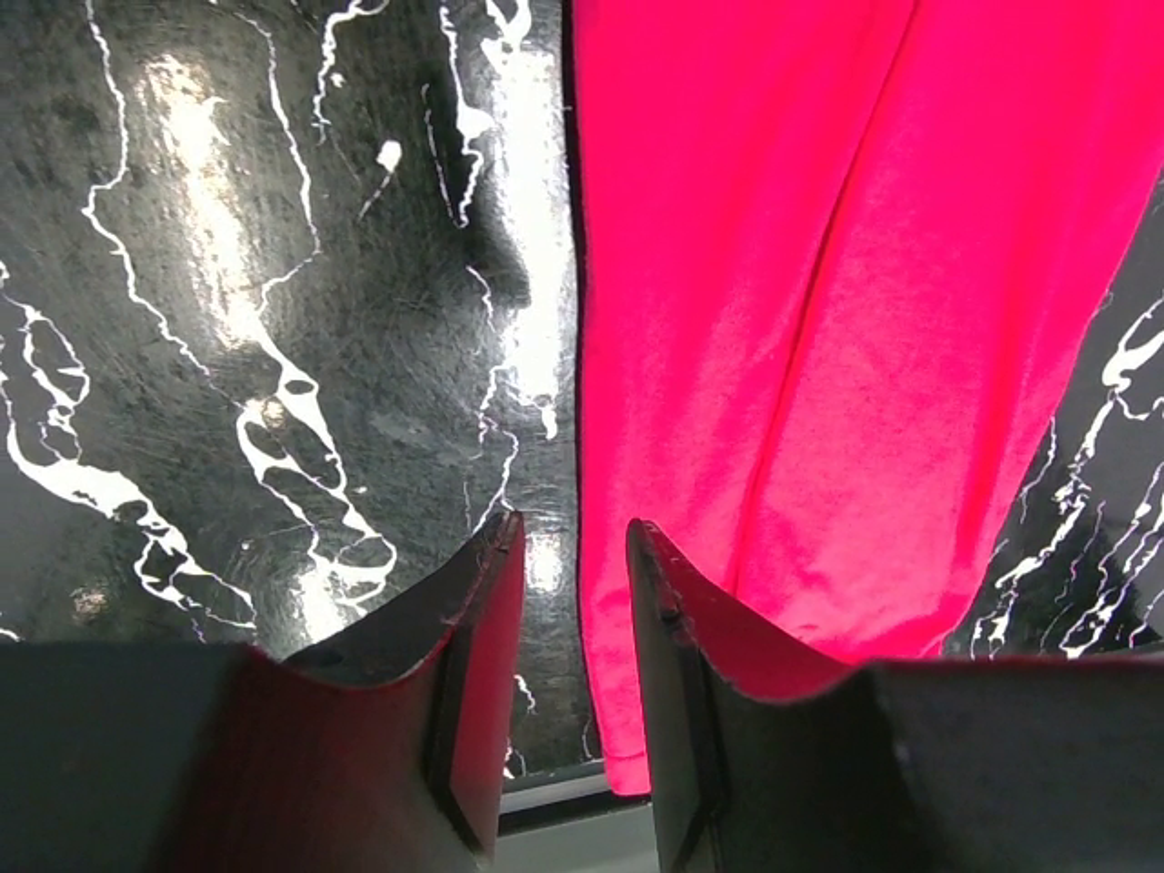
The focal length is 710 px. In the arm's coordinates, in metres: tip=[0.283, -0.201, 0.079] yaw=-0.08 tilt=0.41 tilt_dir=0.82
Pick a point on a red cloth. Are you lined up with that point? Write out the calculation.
Red cloth: pixel (862, 210)
Spot straight below the gripper: (516, 388)
Offset right in the picture: about 0.092 m
Offset up in the picture: about 0.051 m
Picture right, in the arm's axes = (cos(yaw), sin(yaw)) = (cos(-0.08), sin(-0.08)) = (0.997, -0.080)
Picture up, in the arm's axes = (-sin(yaw), cos(yaw)) = (0.080, 0.997)
Move = offset right * picture right + offset up * picture up = 0.092 * (0.997, -0.080) + 0.051 * (0.080, 0.997) = (0.096, 0.043) m
New position = tip + move = (0.283, -0.201) + (0.096, 0.043) = (0.379, -0.158) m
Length of the move = sqrt(0.096^2 + 0.043^2) = 0.105 m
Lined up (within 0.02 m)? 0.105 >= 0.02, so no
